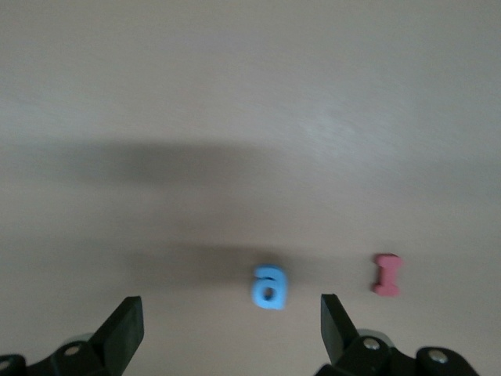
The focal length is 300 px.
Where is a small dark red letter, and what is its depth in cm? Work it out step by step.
Location: (387, 275)
Endpoints: (386, 295), (389, 253)
Apparent size = sqrt((389 - 386)^2 + (295 - 253)^2) = 42 px
True size: about 3.3 cm
Depth = focal length * true size / apparent size = 300 * 3.3 / 42 = 23.6 cm
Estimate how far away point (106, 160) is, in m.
0.225
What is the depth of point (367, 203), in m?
0.230
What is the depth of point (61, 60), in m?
0.216
